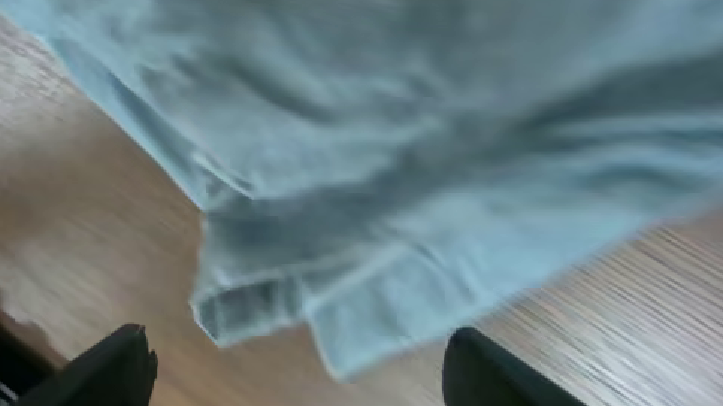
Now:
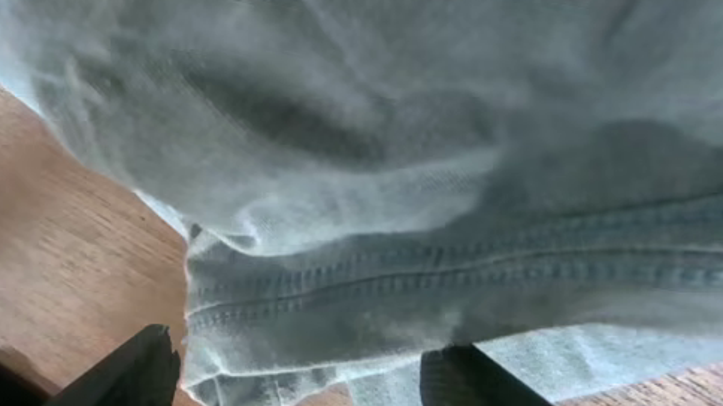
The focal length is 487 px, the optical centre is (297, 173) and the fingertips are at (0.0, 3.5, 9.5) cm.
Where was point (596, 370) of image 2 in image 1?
[476, 293]
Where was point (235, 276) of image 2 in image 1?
[239, 221]
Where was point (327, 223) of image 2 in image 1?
[303, 171]
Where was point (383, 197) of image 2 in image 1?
[338, 155]
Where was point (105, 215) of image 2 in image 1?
[137, 196]
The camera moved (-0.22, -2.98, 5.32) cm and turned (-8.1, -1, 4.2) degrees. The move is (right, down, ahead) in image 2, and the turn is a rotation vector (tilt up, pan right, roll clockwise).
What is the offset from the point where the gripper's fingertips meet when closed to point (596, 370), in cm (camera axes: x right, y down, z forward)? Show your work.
Match in image 1: (476, 293)
Lens distortion: small
Without the rotation = (476, 293) rotated by (8.1, 1, -4.2) degrees = (487, 209)
Shift in y = 209 − 370 = -161 px
Pixels from centre = 209 − 173 = 36 px
Depth = (focal length × move down − pixels from centre × move ahead) ÷ shift = (487 × (-2.98) − 36 × 5.32) ÷ (-161) = (-1451.26 − 191.52) ÷ (-161) = -1642.78 ÷ (-161) = 10.2 cm
Right of the camera ≈ 6.4 cm
Down from the camera ≈ 4.2 cm
Offset = (right, down, depth) − fingertips = (6.4, 4.2, 10.2) − (0.0, 3.5, 9.5) = (6.4, 0.7, 0.7) cm
Between the fingers? no
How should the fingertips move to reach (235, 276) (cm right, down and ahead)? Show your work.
Match in image 1: (239, 221)
Lens distortion: small
Without the rotation = (239, 221) rotated by (8.1, 1, -4.2) degrees = (249, 156)
Shift in y = 156 − 276 = -120 px
Pixels from centre = 156 − 173 = -17 px
Depth = (focal length × move down − pixels from centre × move ahead) ÷ shift = (487 × (-2.98) − (-17) × 5.32) ÷ (-120) = (-1451.26 − (-90.44)) ÷ (-120) = -1360.82 ÷ (-120) = 11.3 cm
Right of the camera = (x − centre x) × depth ÷ focal length = (235 − 297) × 11.3 ÷ 487 = -1.4 cm
Down from the camera = (y − centre y) × depth ÷ focal length = (276 − 173) × 11.3 ÷ 487 = 2.4 cm
Offset = (right, down, depth) − fingertips = (-1.4, 2.4, 11.3) − (0.0, 3.5, 9.5) = (-1.4, -1.1, 1.8) cm
Between the fingers? no
